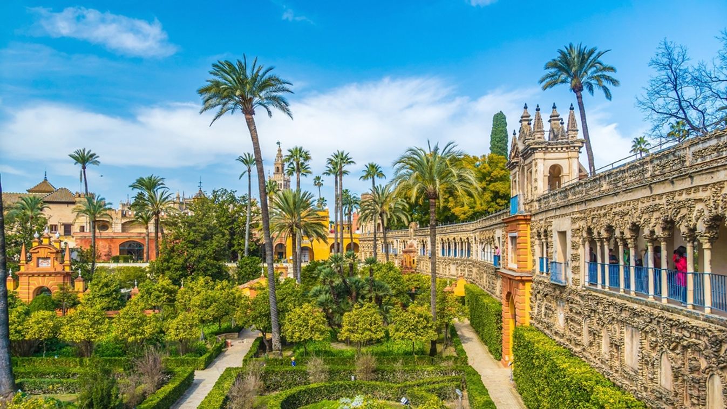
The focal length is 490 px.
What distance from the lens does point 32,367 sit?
82.2ft

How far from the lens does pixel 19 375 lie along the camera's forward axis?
24734 mm

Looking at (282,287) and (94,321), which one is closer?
(94,321)

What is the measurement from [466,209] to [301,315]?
27495 mm

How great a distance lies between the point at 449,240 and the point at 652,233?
129ft

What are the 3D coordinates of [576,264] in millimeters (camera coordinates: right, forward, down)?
(7936, 18328, 2226)

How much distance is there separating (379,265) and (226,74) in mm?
21862

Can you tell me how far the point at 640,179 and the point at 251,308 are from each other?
78.4ft

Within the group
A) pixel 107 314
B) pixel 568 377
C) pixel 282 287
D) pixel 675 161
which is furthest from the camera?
pixel 107 314

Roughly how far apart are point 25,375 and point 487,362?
24266mm

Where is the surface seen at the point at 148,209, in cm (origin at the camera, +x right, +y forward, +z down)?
(-2562, 5856, 55)

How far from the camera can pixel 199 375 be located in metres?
26.5

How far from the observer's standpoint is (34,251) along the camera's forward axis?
145ft

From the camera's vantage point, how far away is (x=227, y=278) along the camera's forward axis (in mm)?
52969

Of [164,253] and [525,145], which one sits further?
[164,253]

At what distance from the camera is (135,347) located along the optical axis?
28.5 m

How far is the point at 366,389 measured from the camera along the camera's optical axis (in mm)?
22719

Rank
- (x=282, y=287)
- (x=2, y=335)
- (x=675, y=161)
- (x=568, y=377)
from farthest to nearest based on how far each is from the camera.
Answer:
1. (x=282, y=287)
2. (x=2, y=335)
3. (x=568, y=377)
4. (x=675, y=161)

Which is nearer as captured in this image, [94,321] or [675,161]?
[675,161]

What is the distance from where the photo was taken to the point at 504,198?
2058 inches

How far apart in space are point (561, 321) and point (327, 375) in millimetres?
11165

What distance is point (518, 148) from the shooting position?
27.2 m

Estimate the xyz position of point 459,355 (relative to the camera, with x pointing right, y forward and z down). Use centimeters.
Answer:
(516, 2653, 815)
